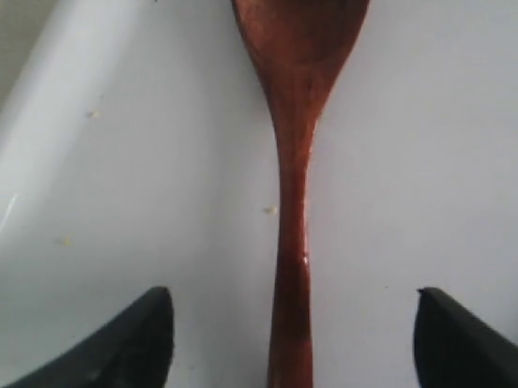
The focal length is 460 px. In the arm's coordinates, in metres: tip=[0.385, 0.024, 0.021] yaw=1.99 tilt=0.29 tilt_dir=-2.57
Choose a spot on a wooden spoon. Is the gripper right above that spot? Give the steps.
Wooden spoon: pixel (293, 228)
Spot straight below the gripper: (298, 298)
Gap right in the picture ≈ -0.002 m
Gap up in the picture ≈ 0.022 m
Picture right, in the arm's axes = (cos(yaw), sin(yaw)) = (cos(1.99), sin(1.99)) = (-0.407, 0.913)
Picture up, in the arm's axes = (-sin(yaw), cos(yaw)) = (-0.913, -0.407)
Move = gap right × picture right + gap up × picture up = -0.002 × (-0.407, 0.913) + 0.022 × (-0.913, -0.407) = (-0.019, -0.011) m
Target = tip + move = (0.385, 0.024) + (-0.019, -0.011) = (0.366, 0.013) m
Distance to move = √((-0.019)² + (-0.011)²) = 0.022 m
Lined up (within 0.02 m)? 0.022 ≥ 0.02, so no
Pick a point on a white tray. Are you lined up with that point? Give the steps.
White tray: pixel (469, 133)
Spot straight below the gripper: (298, 298)
Gap right in the picture ≈ 0.051 m
Gap up in the picture ≈ 0.052 m
Picture right, in the arm's axes = (cos(yaw), sin(yaw)) = (cos(1.99), sin(1.99)) = (-0.407, 0.913)
Picture up, in the arm's axes = (-sin(yaw), cos(yaw)) = (-0.913, -0.407)
Move = gap right × picture right + gap up × picture up = 0.051 × (-0.407, 0.913) + 0.052 × (-0.913, -0.407) = (-0.068, 0.025) m
Target = tip + move = (0.385, 0.024) + (-0.068, 0.025) = (0.317, 0.049) m
Distance to move = √((-0.068)² + 0.025²) = 0.072 m
Lined up (within 0.02 m)? 0.072 ≥ 0.02, so no
